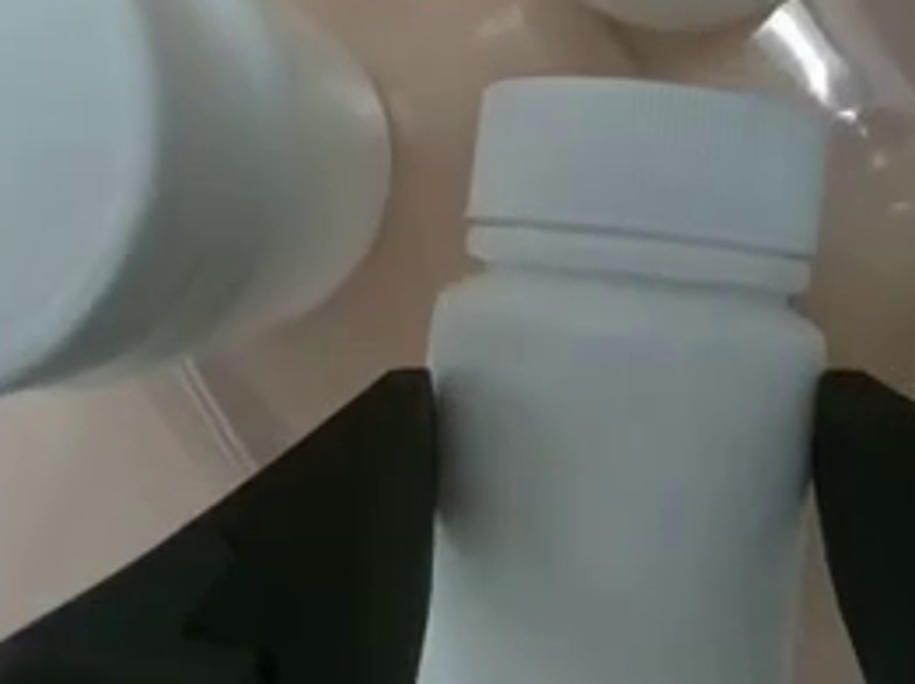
**Which horizontal direction must the bottle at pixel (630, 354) itself travel to be centred in the picture?**
left

**Measured from the camera's view, what's the offset of the cap at pixel (623, 158) from the bottle at pixel (630, 354) in left/right, up/down and forward/back? Report lengths in centimeters. Round it.**
left: 0, up: 2, forward: 0

**Is the cap at pixel (623, 158) too wide relative to a 3 cm gripper opening?**
no

